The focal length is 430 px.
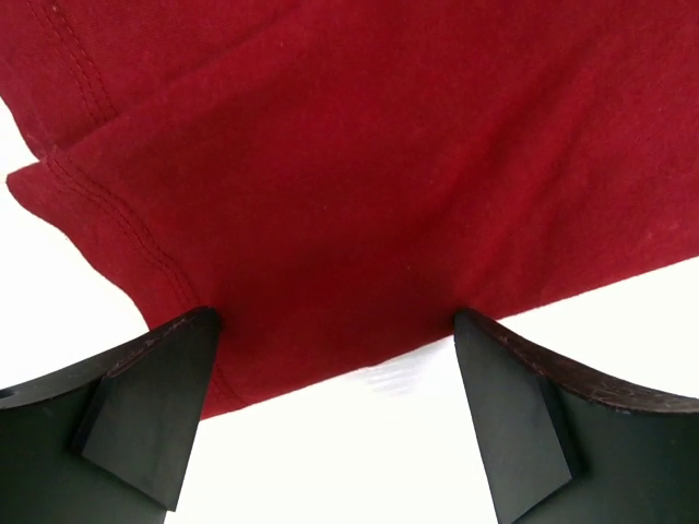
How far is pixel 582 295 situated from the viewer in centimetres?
14.7

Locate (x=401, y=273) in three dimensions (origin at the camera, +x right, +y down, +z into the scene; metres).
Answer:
(0.016, 0.002, 0.137)

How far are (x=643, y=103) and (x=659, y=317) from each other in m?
0.076

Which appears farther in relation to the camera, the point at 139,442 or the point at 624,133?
the point at 624,133

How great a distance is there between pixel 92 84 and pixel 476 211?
123 mm

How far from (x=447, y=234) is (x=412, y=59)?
5.1 centimetres

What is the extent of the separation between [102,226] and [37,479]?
96 millimetres

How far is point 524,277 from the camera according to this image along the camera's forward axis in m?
0.138

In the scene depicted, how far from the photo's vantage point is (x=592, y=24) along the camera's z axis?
0.355 ft

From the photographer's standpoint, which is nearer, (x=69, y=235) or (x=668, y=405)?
(x=668, y=405)

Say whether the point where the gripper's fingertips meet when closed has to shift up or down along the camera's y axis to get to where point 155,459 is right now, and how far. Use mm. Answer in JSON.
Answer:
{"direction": "down", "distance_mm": 31}

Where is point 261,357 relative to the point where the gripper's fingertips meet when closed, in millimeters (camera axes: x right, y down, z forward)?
(-26, 15, 1)

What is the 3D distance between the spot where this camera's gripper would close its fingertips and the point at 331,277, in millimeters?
17

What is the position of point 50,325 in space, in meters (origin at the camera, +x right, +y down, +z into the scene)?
(-0.123, 0.024, 0.173)

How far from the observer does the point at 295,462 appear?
0.643 feet

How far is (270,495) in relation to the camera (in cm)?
20.7

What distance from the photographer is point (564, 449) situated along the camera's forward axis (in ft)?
0.242

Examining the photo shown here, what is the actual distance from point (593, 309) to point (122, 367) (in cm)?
14.7

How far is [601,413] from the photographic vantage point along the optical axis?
0.207ft

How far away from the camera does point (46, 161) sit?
0.136m

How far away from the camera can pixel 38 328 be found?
0.571ft

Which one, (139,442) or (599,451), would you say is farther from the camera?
(139,442)

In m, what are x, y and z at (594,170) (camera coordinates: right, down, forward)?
(0.072, -0.029, 0.125)

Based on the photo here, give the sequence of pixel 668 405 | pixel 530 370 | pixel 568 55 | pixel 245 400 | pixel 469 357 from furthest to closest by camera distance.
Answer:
1. pixel 245 400
2. pixel 469 357
3. pixel 568 55
4. pixel 530 370
5. pixel 668 405

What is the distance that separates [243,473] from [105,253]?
122mm

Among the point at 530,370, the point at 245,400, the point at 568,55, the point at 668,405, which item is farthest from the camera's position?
the point at 245,400

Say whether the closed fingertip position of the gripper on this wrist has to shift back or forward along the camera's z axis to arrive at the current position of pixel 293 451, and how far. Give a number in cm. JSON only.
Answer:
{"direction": "forward", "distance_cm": 4.4}
